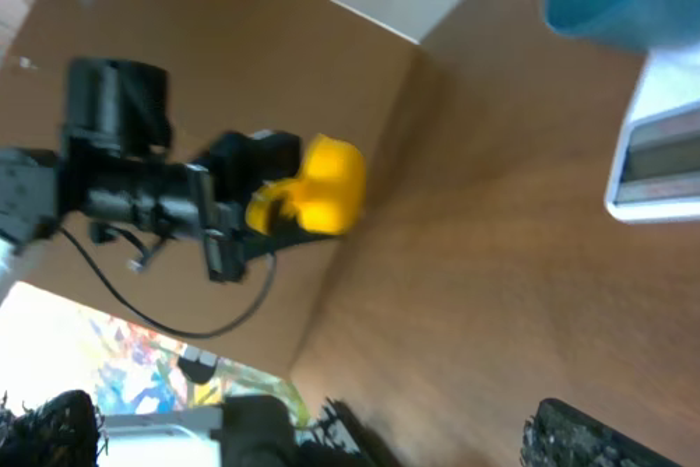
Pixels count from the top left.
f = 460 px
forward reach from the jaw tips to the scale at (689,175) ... 16.9 centimeters.
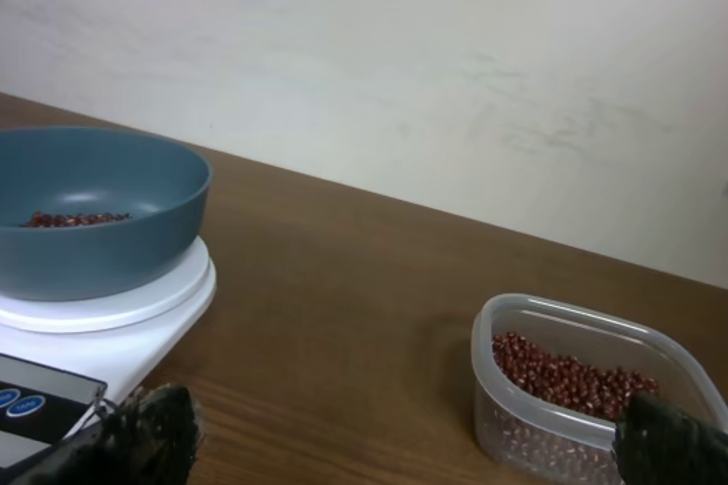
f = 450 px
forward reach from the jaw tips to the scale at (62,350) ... 14.3 centimeters.
